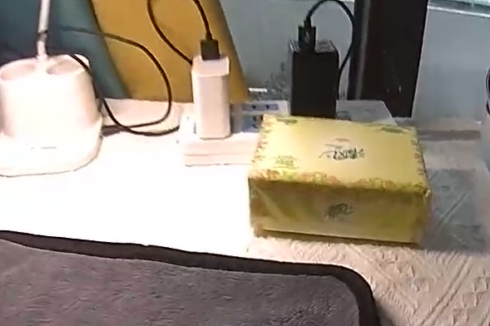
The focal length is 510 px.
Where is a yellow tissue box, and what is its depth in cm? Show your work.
Pixel: (320, 175)
Endpoints: (249, 172), (428, 185)
Size in the image = √((428 − 249)² + (185 − 172)²) = 179 px
Real size ≈ 11.7 cm
Distance = focal length × real size / size in the image = 510 × 11.7 / 179 = 33.3 cm
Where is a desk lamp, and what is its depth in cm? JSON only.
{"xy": [47, 96], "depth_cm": 42.2}
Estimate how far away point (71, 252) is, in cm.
34.0
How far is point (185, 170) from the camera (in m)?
0.425
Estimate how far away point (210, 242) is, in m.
0.354
